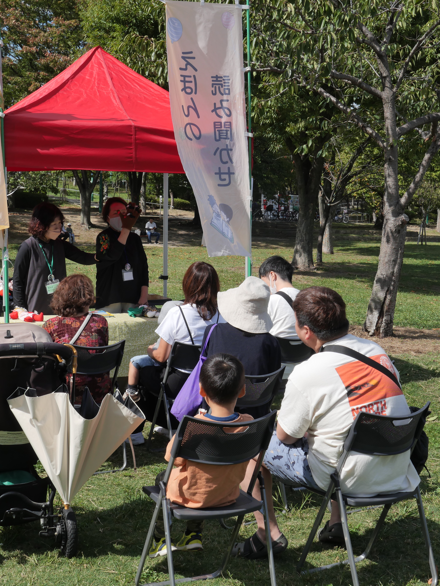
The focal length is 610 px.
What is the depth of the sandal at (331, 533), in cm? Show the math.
Edge pixels: (317, 536), (344, 536)
Physical span ≈ 15.3 cm
Apparent span = 344 − 317 = 27 px
Depth = focal length × physical span / apparent span = 610 × 15.3 / 27 = 345.7 cm
